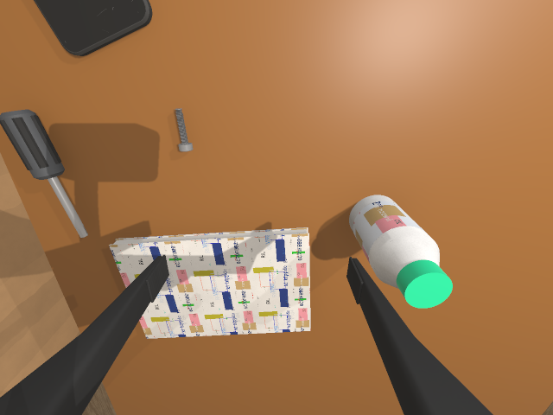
What's the range from the camera to the book near <223, 282>? Report lengths in cm. Reply in plain English. Depth: 27.9 cm.
I want to know how far the point at <337, 198> is from the camera. Report lengths in cm. Reply in plain English. Looks like 25.0 cm.
What distance is the bolt near <182, 132> from the camera at? Report lengths in cm. Reply in plain English. About 21.6 cm.
Is the bottle near <400, 251> more remote from the camera than the screwdriver near <39, 156>? No.
